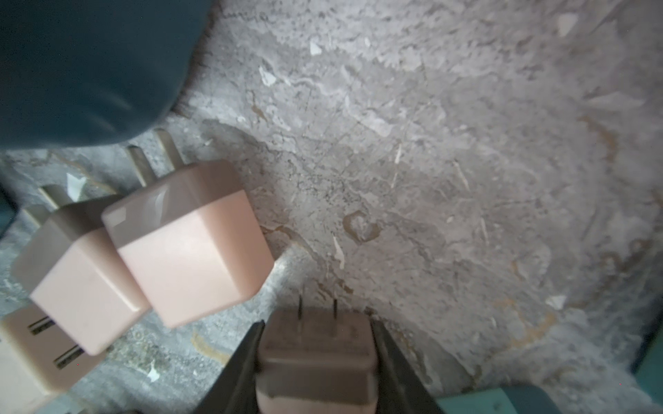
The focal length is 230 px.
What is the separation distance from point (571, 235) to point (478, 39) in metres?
0.07

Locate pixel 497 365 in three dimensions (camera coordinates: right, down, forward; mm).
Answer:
(69, 59, 91)

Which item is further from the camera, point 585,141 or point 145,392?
point 145,392

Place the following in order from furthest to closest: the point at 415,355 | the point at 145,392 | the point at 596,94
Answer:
1. the point at 145,392
2. the point at 415,355
3. the point at 596,94

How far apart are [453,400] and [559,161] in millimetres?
91

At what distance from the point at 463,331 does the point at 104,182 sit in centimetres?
16.3

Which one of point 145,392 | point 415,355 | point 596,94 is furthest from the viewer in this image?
point 145,392

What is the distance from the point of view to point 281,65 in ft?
0.27

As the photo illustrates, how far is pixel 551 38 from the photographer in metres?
0.07

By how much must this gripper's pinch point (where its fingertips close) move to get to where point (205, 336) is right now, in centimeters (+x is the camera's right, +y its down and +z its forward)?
(-5.5, 0.8, 1.5)

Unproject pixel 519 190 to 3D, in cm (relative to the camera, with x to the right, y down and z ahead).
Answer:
(6.8, -0.5, 7.9)

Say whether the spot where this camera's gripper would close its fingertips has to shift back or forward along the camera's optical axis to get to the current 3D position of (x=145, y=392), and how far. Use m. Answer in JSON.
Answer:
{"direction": "forward", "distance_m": 0.028}

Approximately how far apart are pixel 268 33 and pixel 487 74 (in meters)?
0.07

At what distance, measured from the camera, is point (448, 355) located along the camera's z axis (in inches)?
3.67

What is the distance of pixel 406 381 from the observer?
64 millimetres

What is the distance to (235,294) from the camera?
73 mm

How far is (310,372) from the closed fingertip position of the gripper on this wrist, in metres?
0.02

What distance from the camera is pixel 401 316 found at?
9.4 cm

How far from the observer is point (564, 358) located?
0.284ft

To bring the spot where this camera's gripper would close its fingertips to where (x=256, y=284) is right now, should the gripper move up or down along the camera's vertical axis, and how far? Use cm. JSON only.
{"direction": "up", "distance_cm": 2.6}

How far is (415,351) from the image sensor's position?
95 mm

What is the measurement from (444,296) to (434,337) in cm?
1.7

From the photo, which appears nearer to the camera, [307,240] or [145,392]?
[307,240]

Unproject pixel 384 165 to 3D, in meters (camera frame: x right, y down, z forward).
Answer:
(0.023, -0.013, 0.084)

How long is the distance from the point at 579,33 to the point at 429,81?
43mm

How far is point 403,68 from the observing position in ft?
0.25
